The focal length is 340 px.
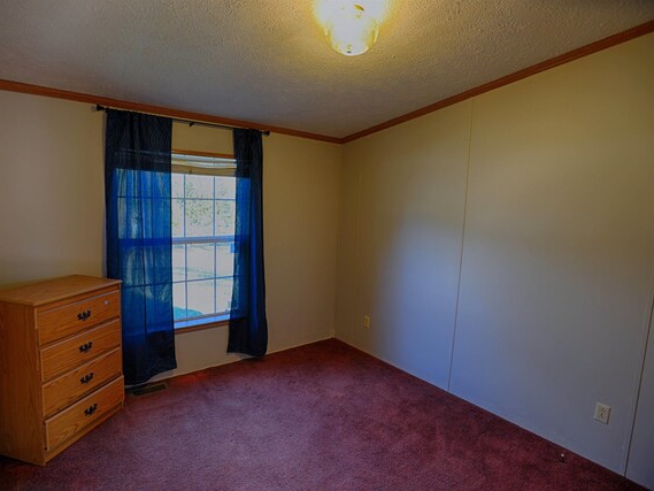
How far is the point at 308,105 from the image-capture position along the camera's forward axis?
8.40 ft

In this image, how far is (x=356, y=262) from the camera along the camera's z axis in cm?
351

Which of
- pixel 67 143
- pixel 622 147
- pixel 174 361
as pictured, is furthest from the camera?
pixel 174 361

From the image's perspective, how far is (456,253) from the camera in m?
2.59

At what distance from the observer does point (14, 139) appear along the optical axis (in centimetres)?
209

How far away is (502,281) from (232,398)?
83.4 inches

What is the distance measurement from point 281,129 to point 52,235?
200cm

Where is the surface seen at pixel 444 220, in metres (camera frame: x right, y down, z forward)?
(0.91, -0.20, 2.67)

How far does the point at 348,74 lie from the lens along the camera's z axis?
6.69ft

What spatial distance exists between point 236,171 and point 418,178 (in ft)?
5.17

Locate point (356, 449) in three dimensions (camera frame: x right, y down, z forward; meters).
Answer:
(0.18, 1.22, 2.03)

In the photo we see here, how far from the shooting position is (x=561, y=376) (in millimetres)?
2078

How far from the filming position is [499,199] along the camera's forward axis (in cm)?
233

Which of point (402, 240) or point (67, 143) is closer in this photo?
point (67, 143)

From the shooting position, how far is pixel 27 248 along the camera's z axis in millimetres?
2160

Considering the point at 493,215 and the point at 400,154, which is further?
the point at 400,154

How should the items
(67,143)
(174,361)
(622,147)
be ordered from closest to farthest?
1. (622,147)
2. (67,143)
3. (174,361)

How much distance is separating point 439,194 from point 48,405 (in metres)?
2.87

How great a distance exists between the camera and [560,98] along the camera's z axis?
2015 millimetres

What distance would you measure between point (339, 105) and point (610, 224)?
1.86m

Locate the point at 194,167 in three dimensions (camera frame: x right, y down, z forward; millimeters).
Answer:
(-1104, -652, 2779)

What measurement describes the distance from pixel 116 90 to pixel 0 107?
2.21ft

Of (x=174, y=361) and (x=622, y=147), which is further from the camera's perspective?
(x=174, y=361)
